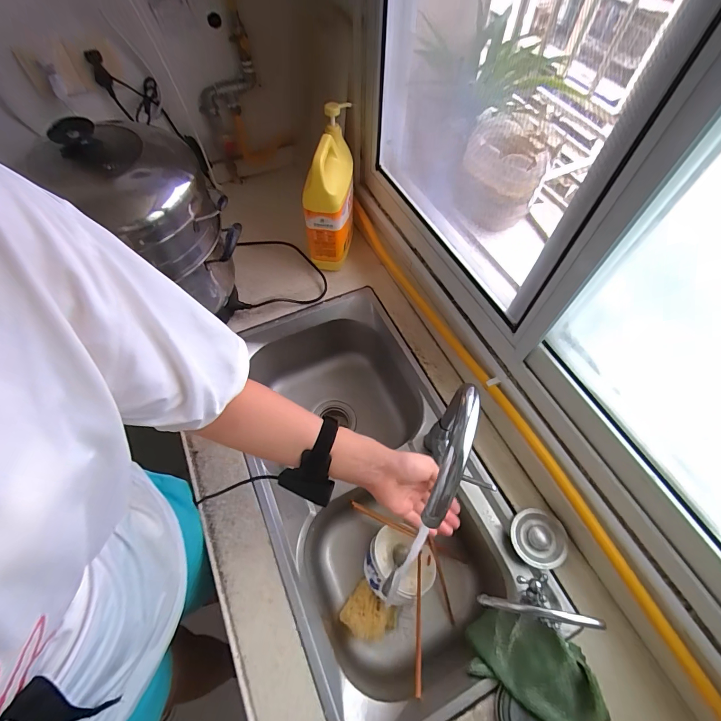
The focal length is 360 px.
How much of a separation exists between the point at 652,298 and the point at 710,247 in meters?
0.10

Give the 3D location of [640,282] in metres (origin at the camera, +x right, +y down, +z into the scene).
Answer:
(0.423, -0.118, 0.544)

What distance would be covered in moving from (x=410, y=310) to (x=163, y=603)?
0.67 meters

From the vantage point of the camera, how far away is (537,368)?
57.3 cm

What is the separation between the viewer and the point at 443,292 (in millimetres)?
711

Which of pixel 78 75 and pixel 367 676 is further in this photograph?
pixel 78 75

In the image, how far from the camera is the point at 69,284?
21.7 centimetres

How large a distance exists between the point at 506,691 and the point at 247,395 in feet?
1.68

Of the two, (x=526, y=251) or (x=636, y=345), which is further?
(x=526, y=251)

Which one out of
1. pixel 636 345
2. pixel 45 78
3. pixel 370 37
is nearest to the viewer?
pixel 370 37

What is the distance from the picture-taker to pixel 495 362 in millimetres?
636

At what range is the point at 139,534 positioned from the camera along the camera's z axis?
0.43 metres

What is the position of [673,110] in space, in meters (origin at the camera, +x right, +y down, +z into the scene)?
(0.253, -0.202, 0.290)

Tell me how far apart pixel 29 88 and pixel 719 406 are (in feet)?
4.53

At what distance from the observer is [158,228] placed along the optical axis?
563 mm

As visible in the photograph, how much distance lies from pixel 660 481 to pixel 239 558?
0.59m

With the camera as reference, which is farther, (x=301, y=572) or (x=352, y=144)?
(x=352, y=144)

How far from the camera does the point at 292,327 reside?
2.640ft

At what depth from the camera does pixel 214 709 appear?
0.88m

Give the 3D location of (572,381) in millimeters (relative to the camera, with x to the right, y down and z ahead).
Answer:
(316, 31, 534)

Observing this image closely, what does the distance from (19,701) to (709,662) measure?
727 millimetres

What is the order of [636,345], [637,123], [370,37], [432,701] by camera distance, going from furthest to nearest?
[636,345]
[370,37]
[432,701]
[637,123]

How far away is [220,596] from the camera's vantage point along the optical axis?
53.1 centimetres
